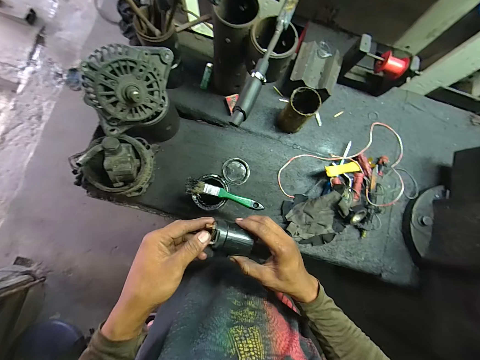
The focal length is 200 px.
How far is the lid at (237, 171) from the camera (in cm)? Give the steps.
Edges: (221, 171), (250, 171)
True size across the view ≈ 8.1 cm
Size in pixels = 250 − 221 = 29 px
Depth = focal length × true size / size in pixels = 200 × 8.1 / 29 = 55.9 cm
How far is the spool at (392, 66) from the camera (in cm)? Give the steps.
Edges: (375, 61), (404, 73)
True size across the view ≈ 8.0 cm
Size in pixels = √((404 − 375)² + (73 − 61)²) = 31 px
Depth = focal length × true size / size in pixels = 200 × 8.0 / 31 = 51.6 cm
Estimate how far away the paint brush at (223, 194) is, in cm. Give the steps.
Edges: (186, 186), (263, 206)
True size across the view ≈ 17.4 cm
Size in pixels = √((263 − 186)² + (206 − 186)²) = 80 px
Depth = focal length × true size / size in pixels = 200 × 17.4 / 80 = 43.5 cm
